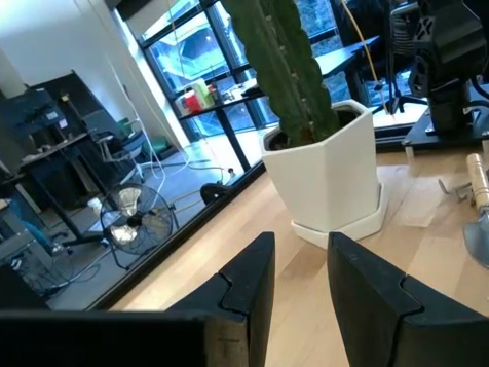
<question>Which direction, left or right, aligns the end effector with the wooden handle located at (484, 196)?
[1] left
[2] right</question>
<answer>[2]</answer>
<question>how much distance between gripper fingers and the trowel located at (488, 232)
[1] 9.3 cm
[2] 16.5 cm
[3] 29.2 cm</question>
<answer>[3]</answer>
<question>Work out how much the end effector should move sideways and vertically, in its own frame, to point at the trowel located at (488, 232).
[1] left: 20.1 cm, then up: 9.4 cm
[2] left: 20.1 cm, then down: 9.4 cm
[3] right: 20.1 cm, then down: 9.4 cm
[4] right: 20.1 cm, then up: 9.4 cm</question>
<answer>[3]</answer>
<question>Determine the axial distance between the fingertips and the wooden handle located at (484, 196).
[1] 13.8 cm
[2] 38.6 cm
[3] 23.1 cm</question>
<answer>[3]</answer>
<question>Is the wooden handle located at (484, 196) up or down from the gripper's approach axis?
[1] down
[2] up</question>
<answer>[1]</answer>
